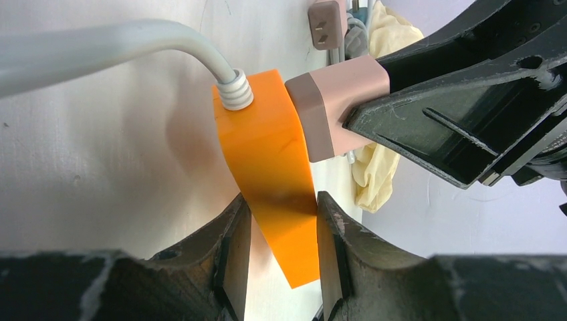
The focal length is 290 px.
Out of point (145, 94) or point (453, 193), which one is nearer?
point (145, 94)

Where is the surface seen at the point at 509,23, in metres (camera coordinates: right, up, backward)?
(0.119, 0.075, -0.154)

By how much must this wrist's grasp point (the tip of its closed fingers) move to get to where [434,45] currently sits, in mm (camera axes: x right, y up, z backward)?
(80, 80, -2)

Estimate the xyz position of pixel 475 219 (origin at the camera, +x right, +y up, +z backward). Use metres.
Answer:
(0.408, -0.126, -0.625)

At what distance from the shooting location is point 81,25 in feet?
0.310

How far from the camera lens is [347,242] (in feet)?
0.272

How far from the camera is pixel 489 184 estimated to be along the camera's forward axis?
0.157 meters

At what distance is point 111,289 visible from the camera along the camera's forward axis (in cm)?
3.2

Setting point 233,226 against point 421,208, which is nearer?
point 233,226

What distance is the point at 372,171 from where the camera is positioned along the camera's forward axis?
472 millimetres

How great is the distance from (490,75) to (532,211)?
632 mm

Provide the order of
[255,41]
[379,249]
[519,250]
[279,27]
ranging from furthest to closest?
[519,250], [279,27], [255,41], [379,249]

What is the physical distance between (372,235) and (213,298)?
0.169 feet

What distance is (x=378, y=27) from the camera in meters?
0.503

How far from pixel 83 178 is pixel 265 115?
6.7 cm

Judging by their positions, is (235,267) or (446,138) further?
(446,138)

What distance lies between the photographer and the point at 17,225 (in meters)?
0.083

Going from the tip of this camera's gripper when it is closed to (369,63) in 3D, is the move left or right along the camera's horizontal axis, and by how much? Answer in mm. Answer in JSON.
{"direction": "right", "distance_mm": 40}

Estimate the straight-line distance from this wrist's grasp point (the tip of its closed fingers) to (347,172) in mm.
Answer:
337

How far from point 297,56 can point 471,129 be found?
0.521ft

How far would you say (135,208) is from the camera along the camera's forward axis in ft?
0.388

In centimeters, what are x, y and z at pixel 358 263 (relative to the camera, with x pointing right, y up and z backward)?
(1.5, -2.2, -6.2)

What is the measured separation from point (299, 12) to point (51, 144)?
22.2cm

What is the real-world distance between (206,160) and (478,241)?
0.681 meters

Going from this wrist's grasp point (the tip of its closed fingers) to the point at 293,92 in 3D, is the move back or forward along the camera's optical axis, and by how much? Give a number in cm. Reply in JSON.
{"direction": "back", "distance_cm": 2.0}

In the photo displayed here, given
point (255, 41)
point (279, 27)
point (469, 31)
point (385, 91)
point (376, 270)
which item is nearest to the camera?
point (376, 270)

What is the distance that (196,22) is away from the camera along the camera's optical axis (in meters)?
0.141
